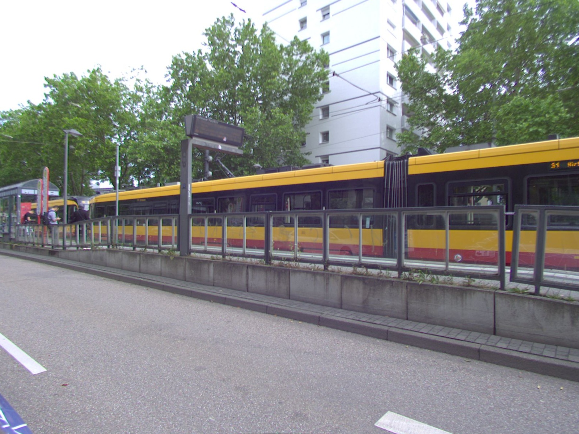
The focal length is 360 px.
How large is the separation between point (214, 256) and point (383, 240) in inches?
219

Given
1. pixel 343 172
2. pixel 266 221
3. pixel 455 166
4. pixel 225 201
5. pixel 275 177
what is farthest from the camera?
pixel 225 201

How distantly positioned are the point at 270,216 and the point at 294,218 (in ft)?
1.85

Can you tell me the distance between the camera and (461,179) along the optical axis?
987 centimetres

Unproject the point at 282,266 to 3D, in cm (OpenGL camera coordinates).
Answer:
(-13, -82, -614)

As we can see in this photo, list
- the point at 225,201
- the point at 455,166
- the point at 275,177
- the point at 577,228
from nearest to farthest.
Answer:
the point at 577,228 → the point at 455,166 → the point at 275,177 → the point at 225,201

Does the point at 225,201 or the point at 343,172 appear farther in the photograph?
the point at 225,201

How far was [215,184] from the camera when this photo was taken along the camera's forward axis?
651 inches

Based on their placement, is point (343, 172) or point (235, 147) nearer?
point (235, 147)

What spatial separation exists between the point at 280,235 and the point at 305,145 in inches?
1176

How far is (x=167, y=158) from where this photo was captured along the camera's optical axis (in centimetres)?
3176

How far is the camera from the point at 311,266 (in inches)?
231

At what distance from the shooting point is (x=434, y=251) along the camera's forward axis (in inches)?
404

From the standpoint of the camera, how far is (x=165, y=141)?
3213cm

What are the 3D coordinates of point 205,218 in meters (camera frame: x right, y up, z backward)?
(-1.79, -0.04, -7.63)

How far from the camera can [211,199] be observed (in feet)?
54.1

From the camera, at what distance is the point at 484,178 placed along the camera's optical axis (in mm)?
9575

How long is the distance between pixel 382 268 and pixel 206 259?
12.6ft

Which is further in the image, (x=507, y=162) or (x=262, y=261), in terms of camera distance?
(x=507, y=162)

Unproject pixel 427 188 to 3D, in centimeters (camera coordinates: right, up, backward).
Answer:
(475, 93, -1260)

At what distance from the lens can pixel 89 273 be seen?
9.94 m

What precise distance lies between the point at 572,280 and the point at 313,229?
9129mm

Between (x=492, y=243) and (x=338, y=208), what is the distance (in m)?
5.92
